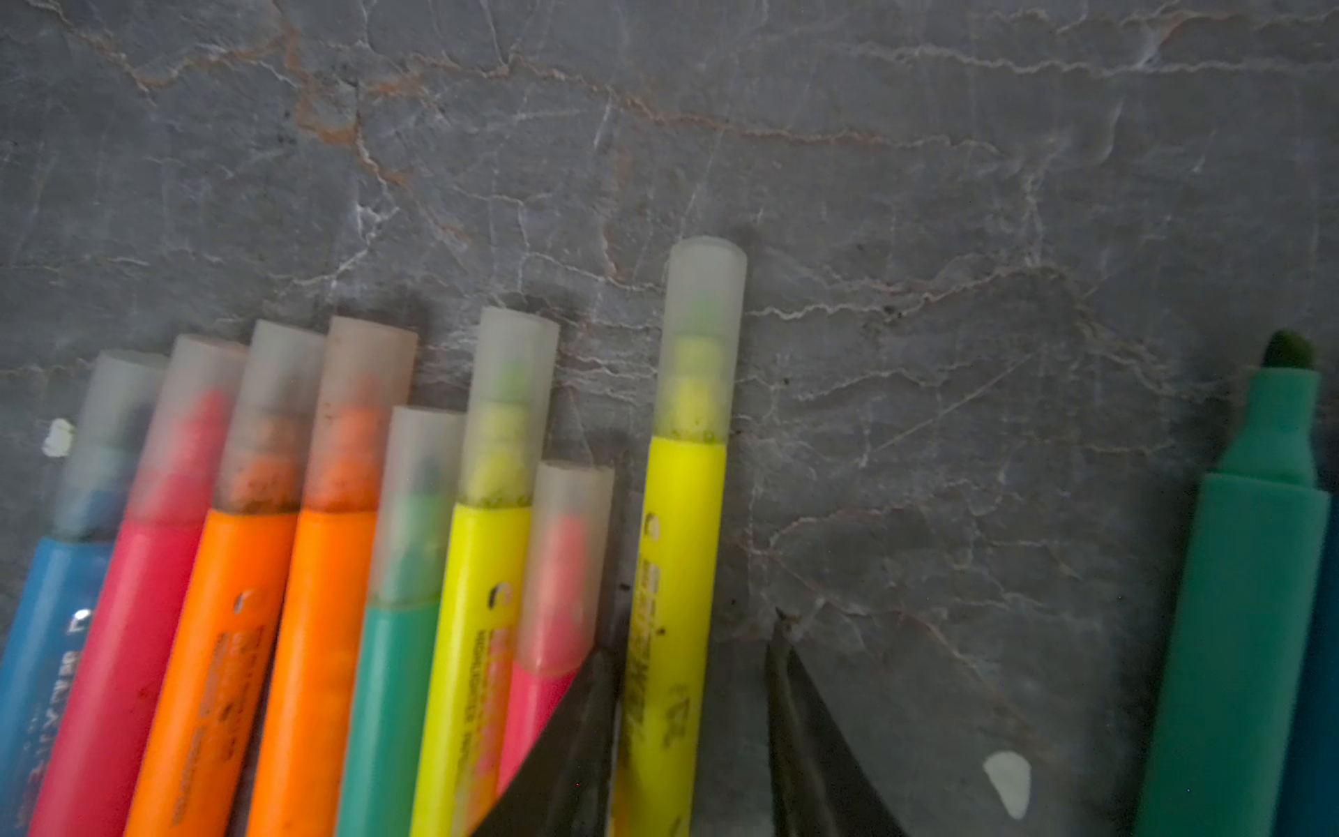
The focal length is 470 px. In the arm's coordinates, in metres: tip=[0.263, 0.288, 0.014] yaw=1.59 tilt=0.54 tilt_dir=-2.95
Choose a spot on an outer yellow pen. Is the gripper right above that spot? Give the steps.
Outer yellow pen: pixel (677, 579)
Spot straight below the gripper: (681, 672)
Error right in the picture: about 0.000 m
Error up in the picture: about 0.020 m
Picture right, in the arm's axes = (cos(yaw), sin(yaw)) = (cos(1.59), sin(1.59)) = (-0.019, 1.000)
Picture up, in the arm's axes = (-sin(yaw), cos(yaw)) = (-1.000, -0.019)
Move = error right * picture right + error up * picture up = 0.000 * (-0.019, 1.000) + 0.020 * (-1.000, -0.019) = (-0.020, 0.000) m
New position = tip + move = (0.263, 0.288) + (-0.020, 0.000) = (0.243, 0.288) m
Length of the move = sqrt((-0.020)^2 + 0.000^2) = 0.02000 m
Lined up (within 0.02 m)? 0.02000 >= 0.02, so no
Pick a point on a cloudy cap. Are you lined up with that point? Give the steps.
Cloudy cap: pixel (507, 377)
Spot straight below the gripper: (681, 672)
Error right in the picture: about -0.032 m
Error up in the picture: about 0.055 m
Picture right, in the arm's axes = (cos(yaw), sin(yaw)) = (cos(1.59), sin(1.59)) = (-0.019, 1.000)
Picture up, in the arm's axes = (-sin(yaw), cos(yaw)) = (-1.000, -0.019)
Move = error right * picture right + error up * picture up = -0.032 * (-0.019, 1.000) + 0.055 * (-1.000, -0.019) = (-0.054, -0.033) m
New position = tip + move = (0.263, 0.288) + (-0.054, -0.033) = (0.209, 0.255) m
Length of the move = sqrt((-0.054)^2 + (-0.033)^2) = 0.063 m
Lined up (within 0.02 m)? 0.063 >= 0.02, so no
